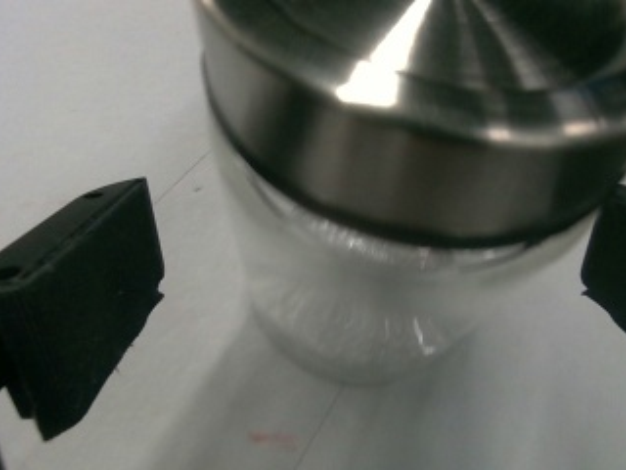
**Question:** What distance separates the spot at pixel (458, 400) from the camera? Roughly is fine.
**Answer:** 126 mm

**Question:** What distance separates the spot at pixel (210, 181) from the camera? Roughly is fine.
**Answer:** 166 mm

**Question:** What distance separates the spot at pixel (214, 353) from the camera? Roughly is fine.
**Answer:** 133 mm

**Question:** What distance separates the spot at pixel (214, 320) from the camera? Roughly is fine.
**Answer:** 139 mm

**Question:** What distance separates the spot at pixel (42, 165) from the camera? Roughly is fine.
**Answer:** 168 mm

**Question:** What distance separates the spot at pixel (67, 153) from the camera? Roughly is fine.
**Answer:** 171 mm

**Question:** Length of the straight line joining the spot at pixel (214, 353) and the spot at pixel (67, 153)? Roughly is fine.
**Answer:** 101 mm

**Question:** Need depth of the spot at pixel (69, 275) from the camera. Roughly is fine.
**Answer:** 65 mm

